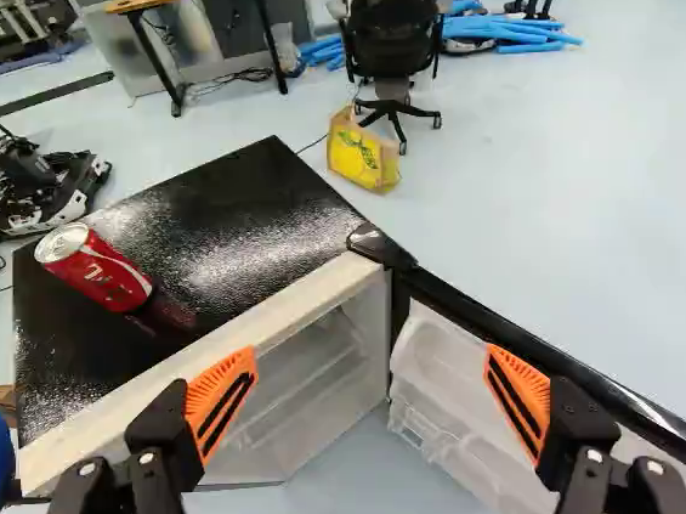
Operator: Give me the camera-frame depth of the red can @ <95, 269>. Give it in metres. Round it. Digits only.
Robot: 0.30
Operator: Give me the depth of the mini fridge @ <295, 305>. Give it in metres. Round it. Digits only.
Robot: 0.35
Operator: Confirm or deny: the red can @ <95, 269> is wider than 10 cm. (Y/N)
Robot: N
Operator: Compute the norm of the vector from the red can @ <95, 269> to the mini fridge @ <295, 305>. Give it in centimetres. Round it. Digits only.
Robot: 21
